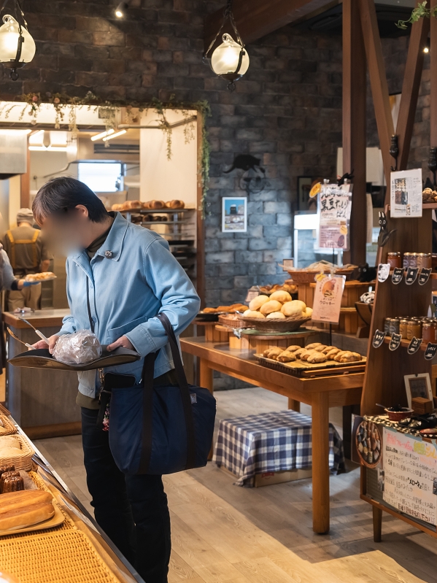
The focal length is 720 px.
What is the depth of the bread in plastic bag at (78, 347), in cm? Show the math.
Edge pixels: (50, 351), (101, 351)
Real span ≈ 17.5 cm
Span in pixels = 101 − 50 = 51 px
Distance from the camera = focal length × real span / span in pixels = 720 × 17.5 / 51 = 247.1 cm
